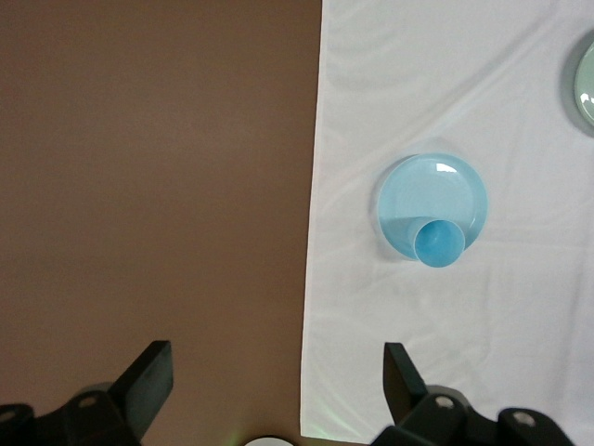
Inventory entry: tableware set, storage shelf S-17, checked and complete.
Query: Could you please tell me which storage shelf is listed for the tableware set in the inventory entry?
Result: The tableware set is listed on storage shelf S-17.
Query: Say the depth of the spot at pixel (x=232, y=80). (Unit: cm) Answer in a sentence.
Result: Relative to the camera, the spot at pixel (x=232, y=80) sits at a depth of 59.9 centimetres.
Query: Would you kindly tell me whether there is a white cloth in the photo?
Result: Yes, there is a white cloth in the photo.
Query: How far away does the blue plate at pixel (x=436, y=190) sit from the point where this was shot? (Unit: cm) Answer in a sentence.
Result: The blue plate at pixel (x=436, y=190) has a depth from the camera of 61.3 centimetres.
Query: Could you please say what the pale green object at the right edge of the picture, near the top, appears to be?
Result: It appears to be a round, glossy dish, such as a plate or bowl, only partly in view.
Query: Now find how far the blue plate at pixel (x=436, y=190) is from the blue cup at pixel (x=438, y=244). (Unit: cm) Answer in a sentence.
Result: The straight-line distance between the blue cup at pixel (x=438, y=244) and the blue plate at pixel (x=436, y=190) is 9.6 centimetres.
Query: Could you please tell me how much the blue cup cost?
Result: I'm sorry, but the photo doesn't show what the cup cost, so I can't tell.
